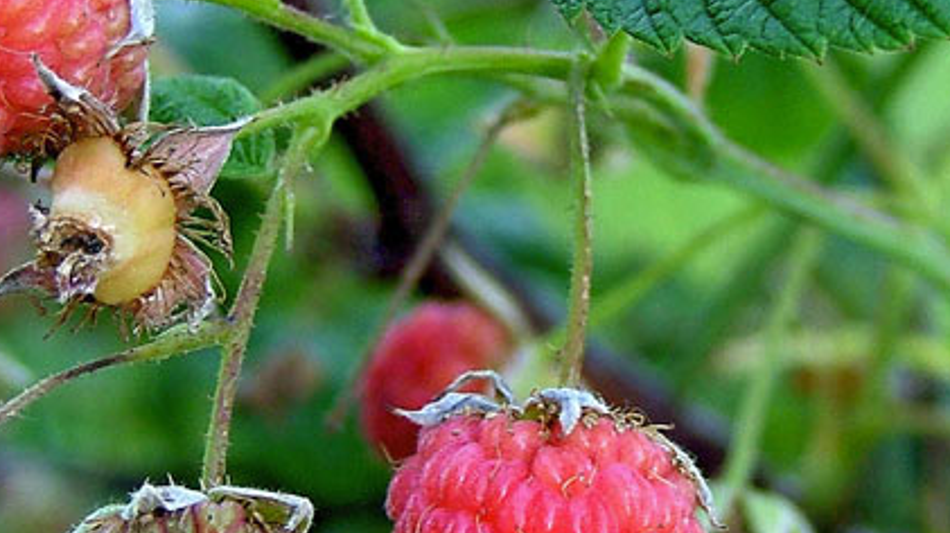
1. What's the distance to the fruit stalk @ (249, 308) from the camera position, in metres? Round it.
0.16 m
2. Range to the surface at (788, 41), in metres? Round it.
0.16 m
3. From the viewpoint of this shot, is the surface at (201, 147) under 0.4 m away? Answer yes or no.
Yes
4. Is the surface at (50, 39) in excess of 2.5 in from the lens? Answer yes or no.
Yes
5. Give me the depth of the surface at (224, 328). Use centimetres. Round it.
16 cm
